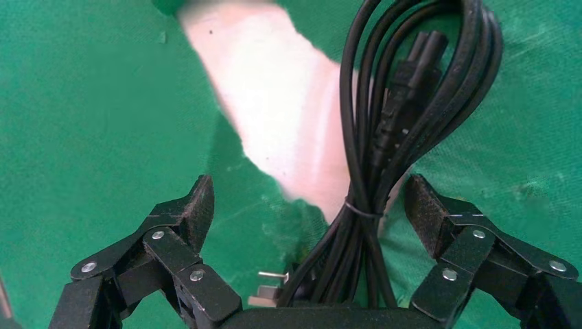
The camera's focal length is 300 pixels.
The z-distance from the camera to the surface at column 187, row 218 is 119 mm.
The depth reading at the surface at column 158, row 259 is 94 mm.
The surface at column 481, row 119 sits 142 mm from the camera.
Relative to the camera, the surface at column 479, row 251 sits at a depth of 95 mm.
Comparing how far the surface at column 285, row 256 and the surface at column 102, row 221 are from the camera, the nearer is the surface at column 285, row 256.
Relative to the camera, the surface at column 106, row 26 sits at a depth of 190 mm.
